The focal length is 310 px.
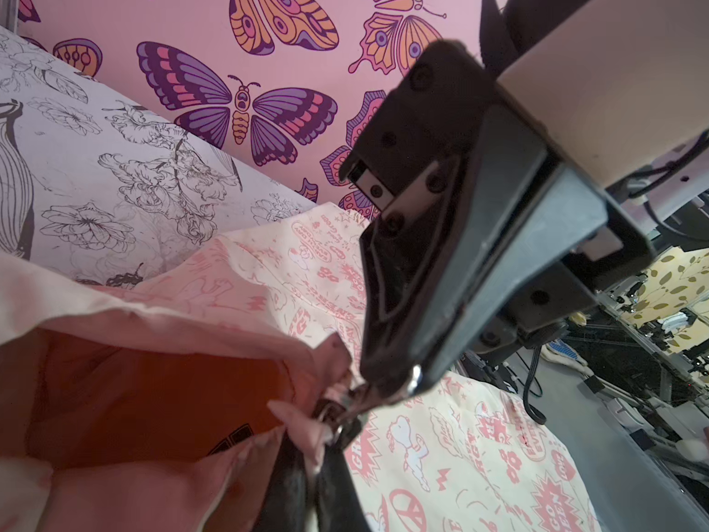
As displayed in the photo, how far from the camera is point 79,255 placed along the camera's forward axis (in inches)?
8.00

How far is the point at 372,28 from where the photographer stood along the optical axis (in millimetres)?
492

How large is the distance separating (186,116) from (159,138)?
0.438 feet

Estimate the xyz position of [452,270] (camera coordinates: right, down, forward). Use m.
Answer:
(0.021, 0.001, 0.072)

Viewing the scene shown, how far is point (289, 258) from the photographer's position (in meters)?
0.36

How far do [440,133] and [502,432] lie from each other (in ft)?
1.32

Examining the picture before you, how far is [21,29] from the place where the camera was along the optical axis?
0.39m

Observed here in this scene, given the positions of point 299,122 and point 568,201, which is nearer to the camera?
point 568,201

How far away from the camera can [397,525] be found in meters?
0.22

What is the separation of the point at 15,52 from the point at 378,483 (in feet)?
1.95

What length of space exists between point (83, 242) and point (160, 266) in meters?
0.06

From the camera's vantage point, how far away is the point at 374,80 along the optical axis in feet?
1.76

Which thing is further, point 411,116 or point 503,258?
point 411,116

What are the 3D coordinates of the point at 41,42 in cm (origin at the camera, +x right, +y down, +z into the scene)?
(-46.8, -31.5, 39.8)

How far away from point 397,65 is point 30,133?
50.7cm

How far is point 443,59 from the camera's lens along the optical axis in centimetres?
10.0

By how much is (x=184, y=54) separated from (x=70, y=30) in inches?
6.31

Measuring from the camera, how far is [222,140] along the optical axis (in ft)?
1.75

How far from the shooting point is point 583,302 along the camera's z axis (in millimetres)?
123

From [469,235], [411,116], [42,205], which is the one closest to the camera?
[469,235]

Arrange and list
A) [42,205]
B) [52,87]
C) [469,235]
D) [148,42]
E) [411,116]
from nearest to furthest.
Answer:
[469,235], [411,116], [42,205], [52,87], [148,42]

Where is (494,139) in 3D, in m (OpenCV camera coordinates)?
(0.037, -0.032, 0.089)

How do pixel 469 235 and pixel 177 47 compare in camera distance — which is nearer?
pixel 469 235
